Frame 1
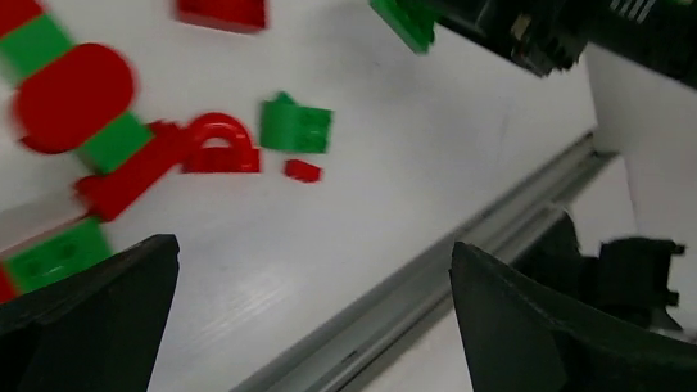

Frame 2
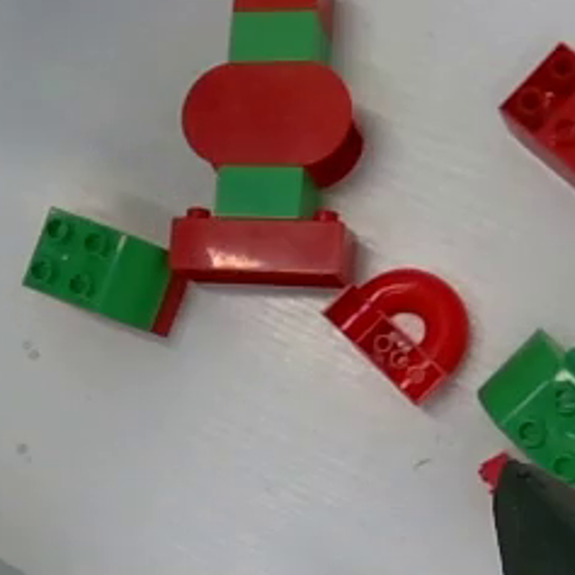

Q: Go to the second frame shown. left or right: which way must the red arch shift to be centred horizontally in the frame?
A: Left
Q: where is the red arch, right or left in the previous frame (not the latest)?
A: Left
